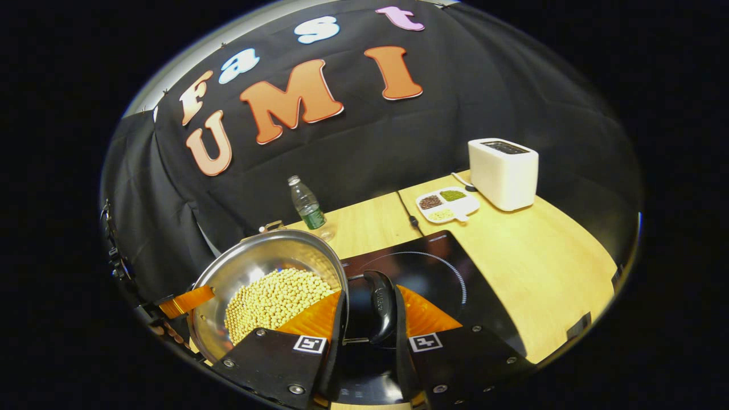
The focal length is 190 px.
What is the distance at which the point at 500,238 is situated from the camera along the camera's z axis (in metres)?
0.303

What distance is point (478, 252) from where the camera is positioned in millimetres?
304

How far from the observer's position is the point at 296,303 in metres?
0.186

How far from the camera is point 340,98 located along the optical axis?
0.524 metres

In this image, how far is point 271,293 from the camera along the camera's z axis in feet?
0.684

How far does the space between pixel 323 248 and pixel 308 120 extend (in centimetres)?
57.3

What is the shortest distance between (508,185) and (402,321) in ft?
1.304

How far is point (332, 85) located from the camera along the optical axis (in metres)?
0.491

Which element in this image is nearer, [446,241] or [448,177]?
[446,241]

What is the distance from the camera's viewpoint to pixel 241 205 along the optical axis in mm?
709

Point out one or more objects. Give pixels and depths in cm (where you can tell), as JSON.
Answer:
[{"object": "black induction cooktop", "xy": [439, 267], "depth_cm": 26.4}, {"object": "black cable", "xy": [411, 217]}, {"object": "white toaster", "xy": [503, 171], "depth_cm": 30.4}]

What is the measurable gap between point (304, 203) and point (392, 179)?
1.255 feet

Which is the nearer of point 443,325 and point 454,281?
point 443,325

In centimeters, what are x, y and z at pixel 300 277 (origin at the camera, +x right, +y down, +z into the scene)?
(-9.1, 10.7, 22.5)

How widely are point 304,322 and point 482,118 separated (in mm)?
896

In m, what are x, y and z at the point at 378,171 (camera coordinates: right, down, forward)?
(0.048, -0.167, 0.686)

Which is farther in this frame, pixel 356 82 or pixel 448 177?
pixel 448 177

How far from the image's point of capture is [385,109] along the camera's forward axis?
55.7 cm
